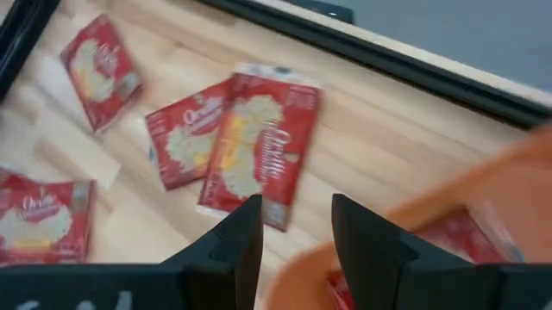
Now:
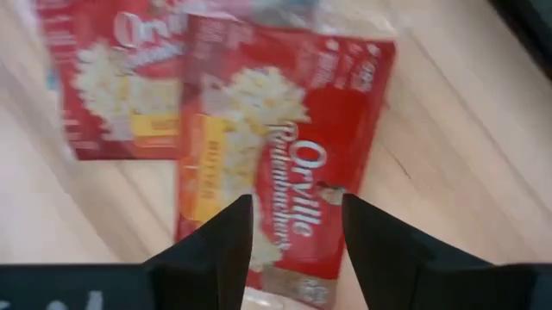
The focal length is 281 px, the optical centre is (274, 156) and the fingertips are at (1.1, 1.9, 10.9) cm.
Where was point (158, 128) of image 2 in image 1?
[207, 155]
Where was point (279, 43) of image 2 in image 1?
[272, 85]
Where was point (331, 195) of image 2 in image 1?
[290, 157]
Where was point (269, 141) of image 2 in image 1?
[263, 129]
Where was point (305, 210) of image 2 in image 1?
[277, 165]
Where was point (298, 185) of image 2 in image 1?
[275, 152]
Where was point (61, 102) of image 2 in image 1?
[158, 160]
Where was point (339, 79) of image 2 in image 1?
[298, 102]
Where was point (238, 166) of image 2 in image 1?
[247, 140]
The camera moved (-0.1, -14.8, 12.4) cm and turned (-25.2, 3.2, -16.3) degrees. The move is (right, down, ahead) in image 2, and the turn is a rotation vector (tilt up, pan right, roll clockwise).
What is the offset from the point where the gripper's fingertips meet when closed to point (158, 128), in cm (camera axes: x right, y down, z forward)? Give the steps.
In image 1: (207, 155)
Lens distortion: small
With the camera's turn undone = (207, 155) rotated by (25.2, -3.2, 16.3) degrees = (203, -2)
Disparity in y = -2 - 128 = -130 px
Pixels from centre = -2 - 156 = -158 px
Depth = (focal length * move down - pixels from centre * move ahead) / disparity = (281 * (-14.8) - (-158) * 12.4) / (-130) = (-4158.8 - (-1959.2)) / (-130) = -2199.6 / (-130) = 16.9 cm
Right of the camera = (x - centre x) * depth / focal length = (158 - 274) * 16.9 / 281 = -7.0 cm
Down from the camera = (y - centre y) * depth / focal length = (128 - 156) * 16.9 / 281 = -1.7 cm
From the fingertips = (right, down, depth) - fingertips = (-7.0, -1.7, 16.9) - (1.1, 1.9, 10.9) = (-8.1, -3.6, 6.0) cm
Would the fingertips close on that exact spot? no
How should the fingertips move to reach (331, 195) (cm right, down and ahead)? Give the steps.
In image 1: (290, 157)
Lens distortion: small
With the camera's turn undone = (290, 157) rotated by (25.2, -3.2, 16.3) degrees = (293, 30)
Disparity in y = 30 - 195 = -165 px
Pixels from centre = 30 - 156 = -126 px
Depth = (focal length * move down - pixels from centre * move ahead) / disparity = (281 * (-14.8) - (-126) * 12.4) / (-165) = (-4158.8 - (-1562.4)) / (-165) = -2596.4 / (-165) = 15.7 cm
Right of the camera = (x - centre x) * depth / focal length = (331 - 274) * 15.7 / 281 = 3.2 cm
Down from the camera = (y - centre y) * depth / focal length = (195 - 156) * 15.7 / 281 = 2.2 cm
From the fingertips = (right, down, depth) - fingertips = (3.2, 2.2, 15.7) - (1.1, 1.9, 10.9) = (2.1, 0.3, 4.8) cm
Would the fingertips close on that exact spot? no
